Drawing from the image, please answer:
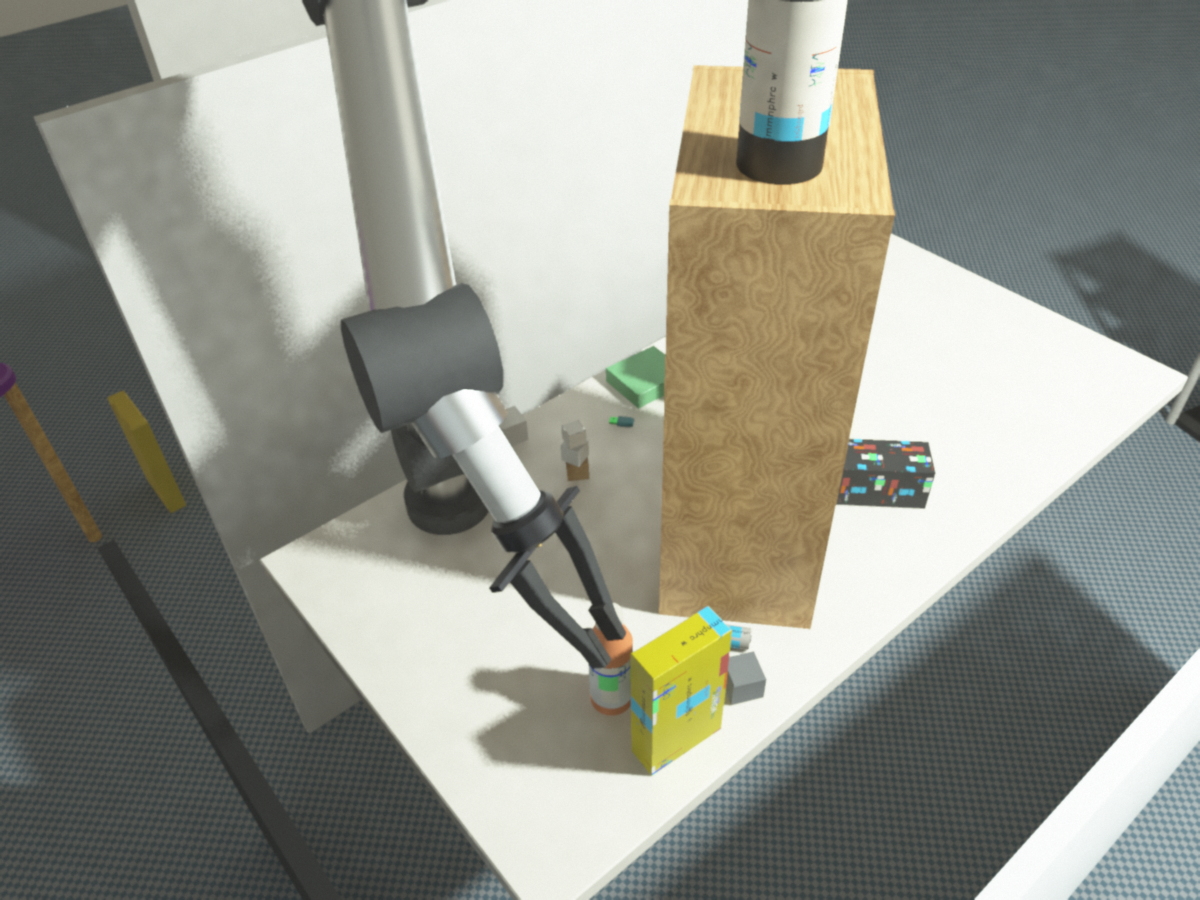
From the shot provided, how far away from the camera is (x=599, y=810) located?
3.352 feet

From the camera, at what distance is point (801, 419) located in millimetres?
955

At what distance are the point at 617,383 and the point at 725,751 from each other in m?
0.620

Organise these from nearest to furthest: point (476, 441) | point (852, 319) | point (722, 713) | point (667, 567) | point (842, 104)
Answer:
point (476, 441), point (852, 319), point (842, 104), point (722, 713), point (667, 567)

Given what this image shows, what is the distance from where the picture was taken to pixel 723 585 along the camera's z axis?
114.6 centimetres

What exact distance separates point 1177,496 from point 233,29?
2.320m

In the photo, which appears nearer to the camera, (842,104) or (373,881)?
(842,104)

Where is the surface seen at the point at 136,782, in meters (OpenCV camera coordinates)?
(-0.810, 0.581, 1.712)

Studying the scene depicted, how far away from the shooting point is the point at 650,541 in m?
1.288

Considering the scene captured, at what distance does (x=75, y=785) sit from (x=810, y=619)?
1344 millimetres

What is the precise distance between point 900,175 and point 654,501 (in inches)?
89.70

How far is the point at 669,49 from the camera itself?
1.470 meters

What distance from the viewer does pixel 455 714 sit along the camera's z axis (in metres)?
1.109

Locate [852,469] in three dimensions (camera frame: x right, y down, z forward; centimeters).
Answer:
(32.9, 2.5, 127.8)

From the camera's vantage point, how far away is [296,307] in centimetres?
128.2

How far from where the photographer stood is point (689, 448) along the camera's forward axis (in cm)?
100.3

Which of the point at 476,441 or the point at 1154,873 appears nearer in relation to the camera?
the point at 476,441

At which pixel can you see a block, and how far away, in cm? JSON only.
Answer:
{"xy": [573, 434], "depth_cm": 131.9}
